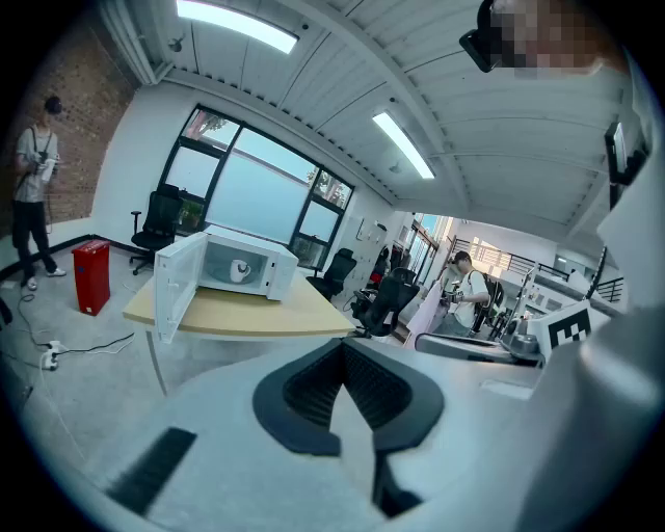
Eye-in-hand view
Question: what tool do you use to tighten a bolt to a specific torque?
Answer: A torque wrench

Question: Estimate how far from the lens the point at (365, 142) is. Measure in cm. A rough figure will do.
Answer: 221 centimeters

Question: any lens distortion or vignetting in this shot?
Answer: Yes, it's a strong fisheye view with dark, rounded corners.

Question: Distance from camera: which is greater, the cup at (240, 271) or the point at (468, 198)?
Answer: the point at (468, 198)

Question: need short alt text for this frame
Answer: Wrist-cam view of a microwave on a table

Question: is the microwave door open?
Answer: Yes, it's open.

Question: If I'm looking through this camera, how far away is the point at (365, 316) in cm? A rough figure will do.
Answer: 167 centimeters

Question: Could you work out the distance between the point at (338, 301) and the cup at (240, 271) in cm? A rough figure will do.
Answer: 263 centimeters

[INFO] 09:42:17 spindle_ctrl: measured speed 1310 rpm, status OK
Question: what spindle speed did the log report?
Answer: The log reported a spindle speed of 1310 rpm.

